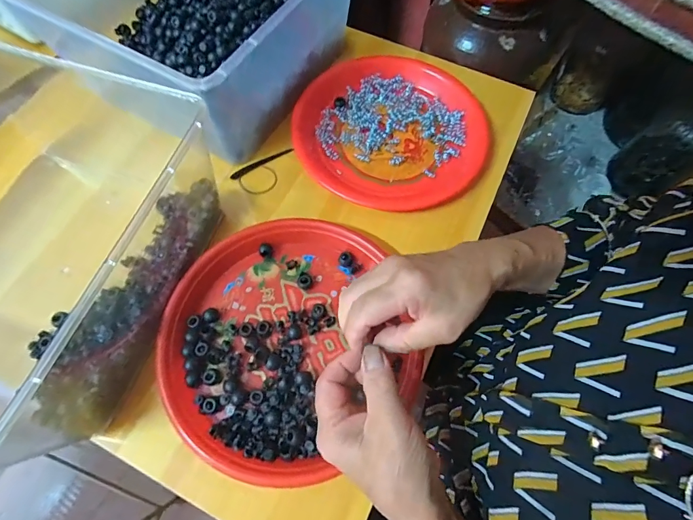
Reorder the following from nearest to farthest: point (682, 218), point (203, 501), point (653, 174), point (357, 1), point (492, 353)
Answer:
point (682, 218) → point (203, 501) → point (492, 353) → point (653, 174) → point (357, 1)

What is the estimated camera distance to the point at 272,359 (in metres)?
0.352

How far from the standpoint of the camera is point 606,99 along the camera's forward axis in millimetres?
1082

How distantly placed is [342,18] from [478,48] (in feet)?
1.788

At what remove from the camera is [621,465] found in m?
0.193

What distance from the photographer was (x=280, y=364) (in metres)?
0.352

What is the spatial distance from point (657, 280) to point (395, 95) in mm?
381

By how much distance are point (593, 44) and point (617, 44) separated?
5.4 cm

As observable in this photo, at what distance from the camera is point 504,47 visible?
889 millimetres

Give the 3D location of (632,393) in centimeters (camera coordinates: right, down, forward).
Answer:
(15.1, 7.1, 19.9)

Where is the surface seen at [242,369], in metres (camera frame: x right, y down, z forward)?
(-0.099, 0.104, 0.357)

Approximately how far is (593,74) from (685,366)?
1.168 m

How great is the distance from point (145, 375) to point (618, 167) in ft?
3.576

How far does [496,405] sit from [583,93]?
1174mm

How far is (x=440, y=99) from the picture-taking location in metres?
0.492

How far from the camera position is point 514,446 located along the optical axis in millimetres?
234

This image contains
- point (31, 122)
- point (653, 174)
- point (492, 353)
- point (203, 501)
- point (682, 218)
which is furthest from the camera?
point (653, 174)

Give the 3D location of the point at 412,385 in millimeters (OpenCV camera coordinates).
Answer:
(62, 116, 349)

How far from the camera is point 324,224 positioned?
1.293ft

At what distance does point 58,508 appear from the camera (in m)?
0.825

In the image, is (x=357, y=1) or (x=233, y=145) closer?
(x=233, y=145)

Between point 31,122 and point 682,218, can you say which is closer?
point 682,218

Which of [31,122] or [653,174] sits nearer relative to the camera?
[31,122]
